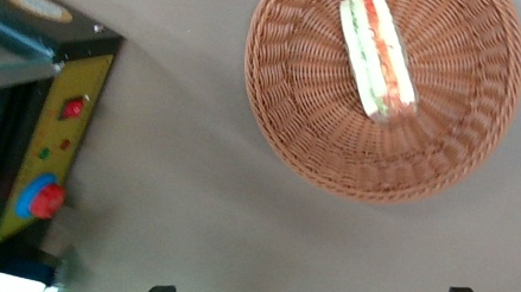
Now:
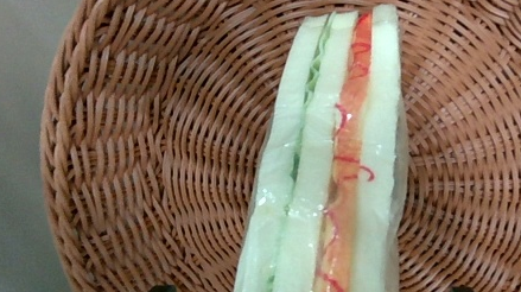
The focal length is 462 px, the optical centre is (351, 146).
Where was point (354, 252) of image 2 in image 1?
[395, 72]
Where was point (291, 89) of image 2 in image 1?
[349, 31]
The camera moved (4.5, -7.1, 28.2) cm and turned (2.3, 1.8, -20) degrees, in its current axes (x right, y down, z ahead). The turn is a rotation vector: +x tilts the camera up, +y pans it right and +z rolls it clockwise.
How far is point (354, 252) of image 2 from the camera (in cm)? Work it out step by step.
Match in image 1: (395, 72)
Lens distortion: small
With the camera's turn undone = (395, 72) rotated by (-2.3, -1.8, 20) degrees = (400, 108)
Parallax in y = 108 - 252 = -144 px
Pixels from centre = 108 - 146 = -38 px
Depth = (focal length × move down - pixels from centre × move ahead) / parallax = (462 × (-7.1) - (-38) × 28.2) / (-144) = (-3280.2 - (-1071.6)) / (-144) = -2208.6 / (-144) = 15.3 cm
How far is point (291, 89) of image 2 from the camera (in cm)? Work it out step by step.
Match in image 1: (349, 31)
Lens distortion: small
With the camera's turn undone = (349, 31) rotated by (-2.3, -1.8, 20) degrees = (371, 54)
Parallax in x = 371 - 291 = 80 px
Pixels from centre = 371 - 351 = 20 px
Depth = (focal length × move right - pixels from centre × move ahead) / parallax = (462 × 4.5 - 20 × 28.2) / 80 = (2079 - 564) / 80 = 1515 / 80 = 18.9 cm
